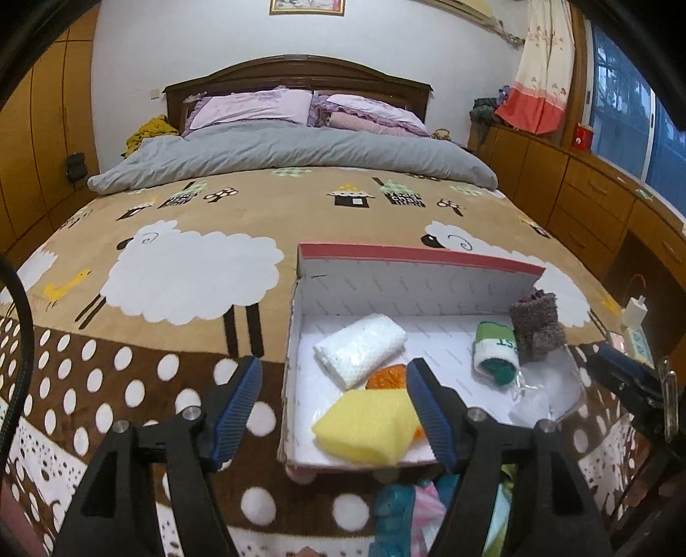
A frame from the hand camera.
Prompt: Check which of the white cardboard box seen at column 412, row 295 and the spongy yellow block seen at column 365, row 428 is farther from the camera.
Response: white cardboard box

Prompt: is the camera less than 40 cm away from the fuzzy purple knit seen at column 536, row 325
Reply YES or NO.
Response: YES

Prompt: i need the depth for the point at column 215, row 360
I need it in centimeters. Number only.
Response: 22.7

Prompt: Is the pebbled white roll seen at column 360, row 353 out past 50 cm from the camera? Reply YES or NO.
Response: NO

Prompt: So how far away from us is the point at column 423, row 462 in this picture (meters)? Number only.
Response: 0.138

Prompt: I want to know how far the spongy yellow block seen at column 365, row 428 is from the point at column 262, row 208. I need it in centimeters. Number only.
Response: 47.3

